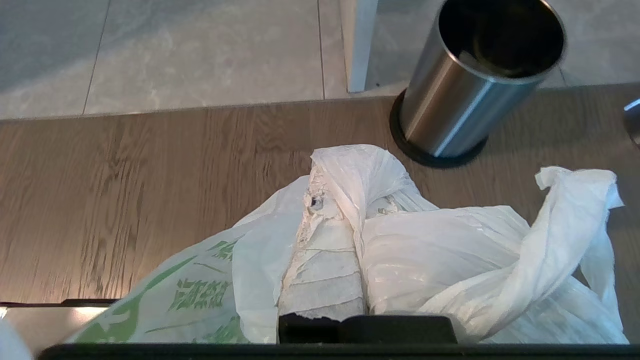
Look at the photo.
Operator: Figure out the depth difference between the surface at <95, 41> and the closer surface at <451, 96>
Robot: 13.9 in
Operator: Give the depth of the surface at <264, 53> relative to the camera.
Robot: 33.6 in
Operator: camera to the surface at <147, 58> distance pls
Robot: 33.6 in
Operator: Compute the norm of the vector from the surface at <264, 53> to the surface at <451, 96>.
Robot: 20.8 in
Operator: Kindly provide the distance between the surface at <174, 177> and the surface at <201, 215>.
Robot: 4.5 in
Operator: What's the distance to the surface at <174, 177> from the camera position?
Robot: 29.1 in
Operator: At what distance from the camera does the surface at <201, 215> appear?
Robot: 27.9 in
Operator: distance from camera to the surface at <73, 280>?
Robot: 26.2 in
